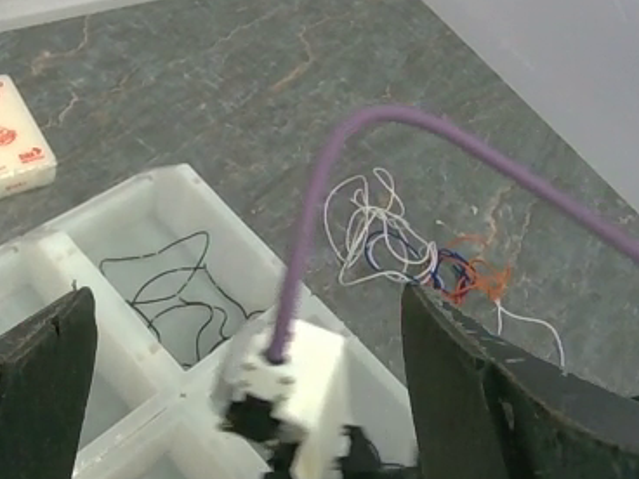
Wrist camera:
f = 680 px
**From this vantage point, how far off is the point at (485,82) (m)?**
0.818 m.

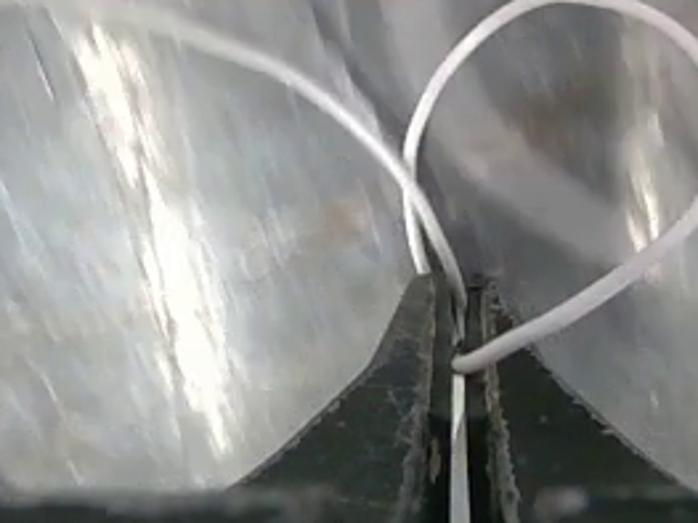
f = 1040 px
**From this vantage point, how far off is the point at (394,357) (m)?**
0.113 m.

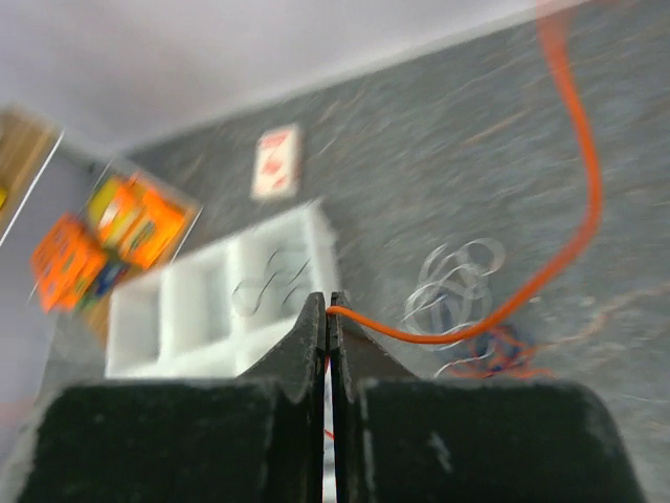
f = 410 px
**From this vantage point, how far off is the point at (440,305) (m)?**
0.473 m.

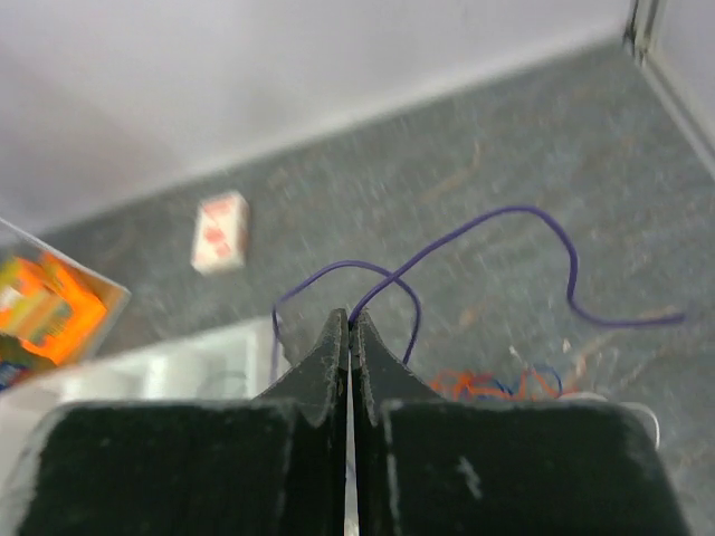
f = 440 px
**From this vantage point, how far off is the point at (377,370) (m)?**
0.093 m.

